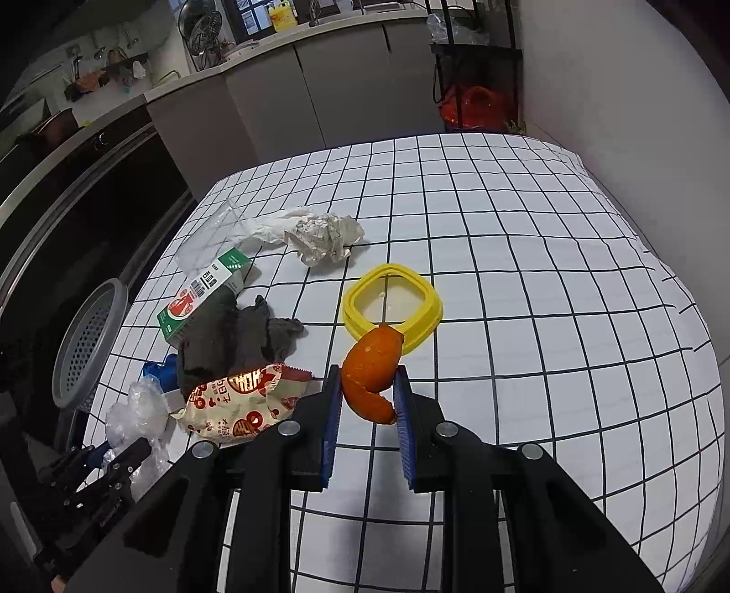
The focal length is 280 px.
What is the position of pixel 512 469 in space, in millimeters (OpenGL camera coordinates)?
(40, -43, -60)

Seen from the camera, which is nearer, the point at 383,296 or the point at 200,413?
the point at 200,413

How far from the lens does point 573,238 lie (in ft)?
0.740

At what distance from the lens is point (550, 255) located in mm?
220

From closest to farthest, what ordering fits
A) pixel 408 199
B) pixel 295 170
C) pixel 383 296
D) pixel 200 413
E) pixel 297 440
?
pixel 297 440
pixel 200 413
pixel 383 296
pixel 408 199
pixel 295 170

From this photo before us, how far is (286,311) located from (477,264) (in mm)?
176

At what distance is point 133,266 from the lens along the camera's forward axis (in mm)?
571

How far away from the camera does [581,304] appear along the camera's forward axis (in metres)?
0.183

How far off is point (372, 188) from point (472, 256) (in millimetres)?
178

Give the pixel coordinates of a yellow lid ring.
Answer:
(393,310)

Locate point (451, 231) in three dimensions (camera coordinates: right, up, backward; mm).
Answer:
(85, 80, -264)

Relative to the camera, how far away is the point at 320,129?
3.394 feet

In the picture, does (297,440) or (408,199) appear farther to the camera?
(408,199)

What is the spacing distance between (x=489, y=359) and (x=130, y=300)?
32.70 inches

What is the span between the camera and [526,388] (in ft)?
0.528

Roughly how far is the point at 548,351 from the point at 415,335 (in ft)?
0.330

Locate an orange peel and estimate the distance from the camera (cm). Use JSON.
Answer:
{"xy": [372, 374], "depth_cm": 10.3}

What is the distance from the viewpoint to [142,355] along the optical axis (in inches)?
10.15

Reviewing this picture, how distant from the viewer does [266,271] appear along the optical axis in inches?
11.27
